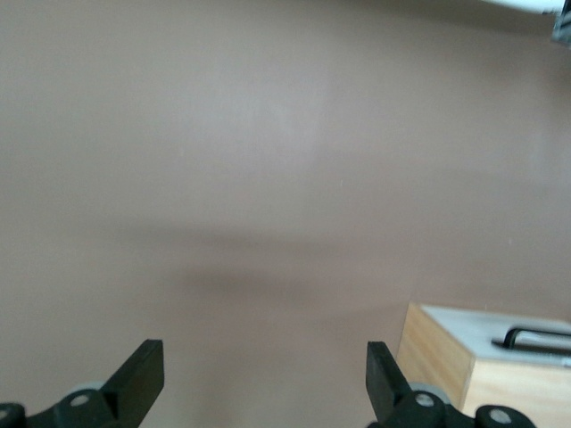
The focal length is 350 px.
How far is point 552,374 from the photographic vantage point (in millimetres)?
480

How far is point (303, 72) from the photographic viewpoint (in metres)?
0.576

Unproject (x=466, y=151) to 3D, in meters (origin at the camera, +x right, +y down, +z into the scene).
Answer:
(0.326, -0.123, 0.630)

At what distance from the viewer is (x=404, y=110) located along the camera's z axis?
605 millimetres

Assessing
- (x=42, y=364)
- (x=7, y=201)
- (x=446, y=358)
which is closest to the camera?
(x=446, y=358)

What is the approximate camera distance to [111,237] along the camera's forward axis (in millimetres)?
588

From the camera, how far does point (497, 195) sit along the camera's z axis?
0.652 meters

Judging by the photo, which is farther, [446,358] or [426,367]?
[426,367]

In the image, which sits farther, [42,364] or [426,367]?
[42,364]

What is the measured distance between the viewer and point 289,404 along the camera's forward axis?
679mm

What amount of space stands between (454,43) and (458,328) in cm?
48.4

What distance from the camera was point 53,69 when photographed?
535mm

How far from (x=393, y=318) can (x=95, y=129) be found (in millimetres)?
628

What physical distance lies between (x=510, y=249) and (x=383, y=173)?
1.006 ft

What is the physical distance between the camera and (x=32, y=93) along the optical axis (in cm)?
53.8

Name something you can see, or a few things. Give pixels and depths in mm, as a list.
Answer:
- white panel [487,328]: 590 mm

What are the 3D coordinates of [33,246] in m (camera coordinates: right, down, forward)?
(-0.429, 0.048, 0.576)

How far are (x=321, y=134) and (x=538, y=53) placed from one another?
1.365 feet
